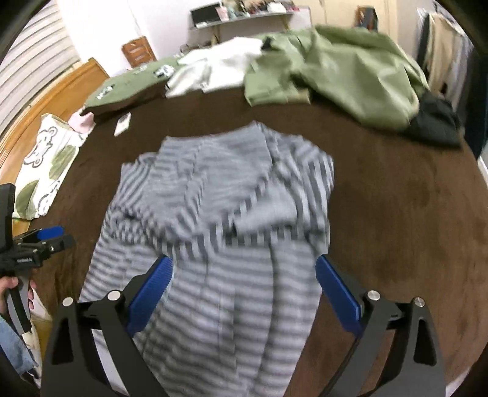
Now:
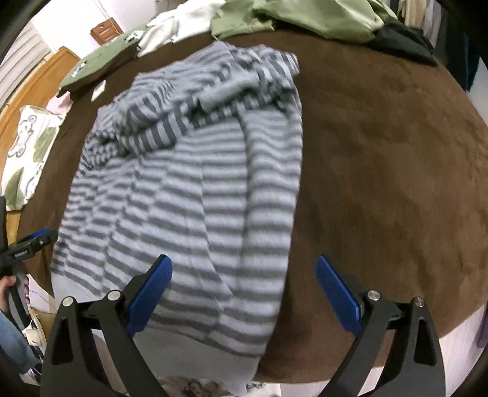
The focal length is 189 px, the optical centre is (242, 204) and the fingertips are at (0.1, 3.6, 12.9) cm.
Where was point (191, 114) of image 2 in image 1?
[225, 234]
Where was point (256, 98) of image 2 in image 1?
[290, 230]
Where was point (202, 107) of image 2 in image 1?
[237, 233]
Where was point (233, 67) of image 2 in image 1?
[271, 180]
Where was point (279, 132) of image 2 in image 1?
[305, 273]
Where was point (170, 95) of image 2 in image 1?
[204, 206]
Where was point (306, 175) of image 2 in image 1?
[318, 320]
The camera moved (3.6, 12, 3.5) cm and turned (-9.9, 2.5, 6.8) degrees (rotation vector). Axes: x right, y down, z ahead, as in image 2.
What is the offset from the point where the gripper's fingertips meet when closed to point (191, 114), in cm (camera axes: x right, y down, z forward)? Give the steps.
Match in image 1: (225, 234)
Lens distortion: too large to triangulate
Depth: about 22.7 cm
Right of the camera: about -6.9 cm
Down from the camera: about -12.0 cm
Offset = (right, down, depth) - fingertips = (-6.9, -12.0, 22.7) - (0.1, 3.6, 12.9) = (-7.0, -15.6, 9.8) cm
If I closed now, would that point be between the fingertips? no
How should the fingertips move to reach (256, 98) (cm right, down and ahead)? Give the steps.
Match in image 1: (290, 230)
Lens distortion: too large to triangulate
Depth: about 21.5 cm
Right of the camera: about 1.8 cm
Down from the camera: about -13.5 cm
Offset = (right, down, depth) - fingertips = (1.8, -13.5, 21.5) - (0.1, 3.6, 12.9) = (1.7, -17.1, 8.6) cm
If I closed now, would that point be between the fingertips? no
